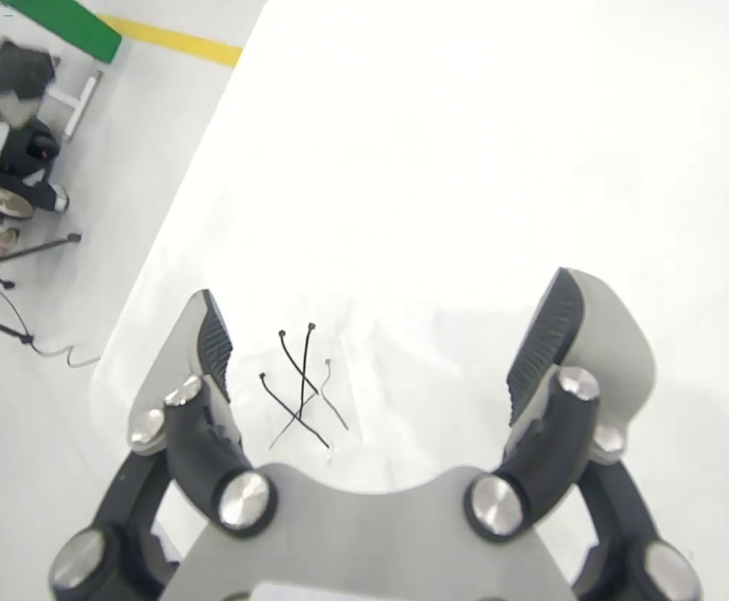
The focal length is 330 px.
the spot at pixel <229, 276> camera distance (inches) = 13.8
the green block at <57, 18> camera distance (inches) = 64.4
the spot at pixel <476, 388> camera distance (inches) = 9.2
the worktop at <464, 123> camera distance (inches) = 10.0
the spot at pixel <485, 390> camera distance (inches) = 9.1
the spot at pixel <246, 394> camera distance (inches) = 12.8
